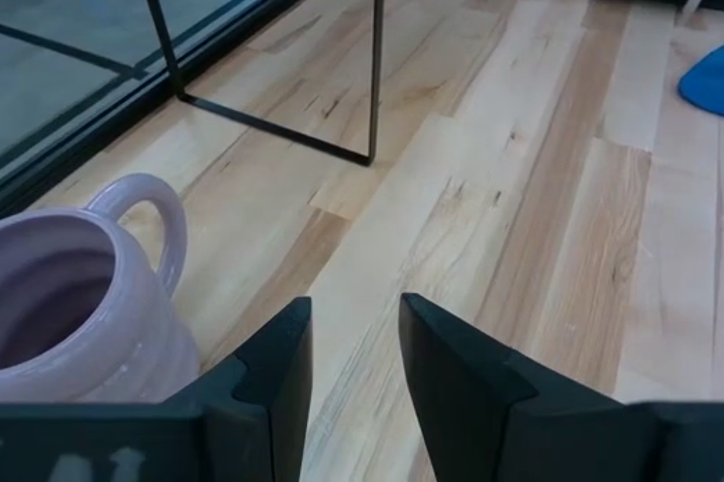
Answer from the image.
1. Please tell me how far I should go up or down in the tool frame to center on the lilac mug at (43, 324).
Down: 0.058 metres.
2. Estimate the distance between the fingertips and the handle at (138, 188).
0.153 metres.
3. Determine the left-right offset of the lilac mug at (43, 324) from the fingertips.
Left: 0.140 metres.
